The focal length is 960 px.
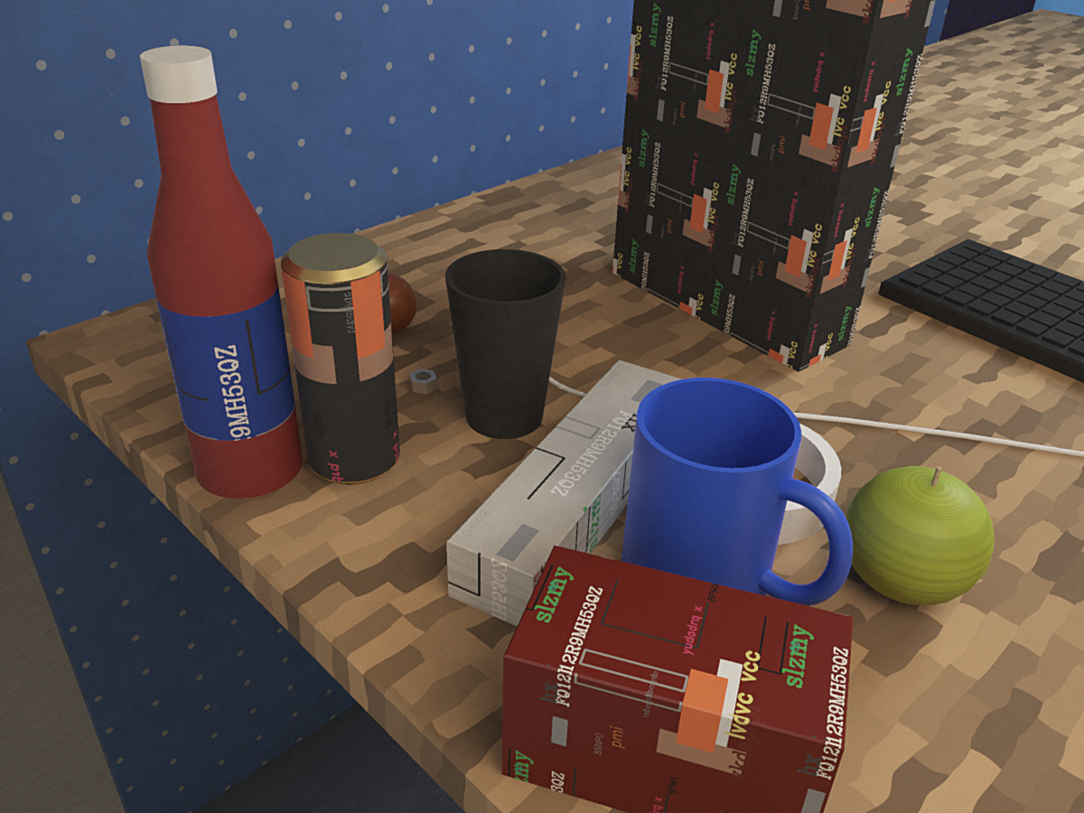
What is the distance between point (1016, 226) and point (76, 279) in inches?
33.38

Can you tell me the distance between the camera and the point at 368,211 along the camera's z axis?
1045 mm

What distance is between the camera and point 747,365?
665 millimetres

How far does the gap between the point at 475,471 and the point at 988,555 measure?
0.273 metres

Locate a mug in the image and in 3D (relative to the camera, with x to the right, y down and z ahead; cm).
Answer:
[719, 502], at (7.7, 4.2, 41.5)

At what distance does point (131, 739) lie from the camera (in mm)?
1130

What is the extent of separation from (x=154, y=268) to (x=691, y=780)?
13.16 inches

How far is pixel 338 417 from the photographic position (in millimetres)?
514

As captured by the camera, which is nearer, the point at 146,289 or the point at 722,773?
the point at 722,773

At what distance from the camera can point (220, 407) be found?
498 millimetres

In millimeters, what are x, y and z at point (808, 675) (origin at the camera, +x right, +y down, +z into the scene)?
(97, 98, 350)

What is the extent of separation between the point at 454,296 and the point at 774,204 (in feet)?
0.754

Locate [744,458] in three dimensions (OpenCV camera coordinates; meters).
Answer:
(0.101, 0.026, 0.480)

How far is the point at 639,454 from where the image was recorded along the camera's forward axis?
0.435 meters

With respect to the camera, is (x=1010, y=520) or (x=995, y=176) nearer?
(x=1010, y=520)

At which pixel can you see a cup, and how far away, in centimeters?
(505, 336), 53.6 centimeters

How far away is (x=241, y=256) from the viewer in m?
0.462

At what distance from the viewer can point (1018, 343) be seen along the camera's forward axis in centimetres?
68.3
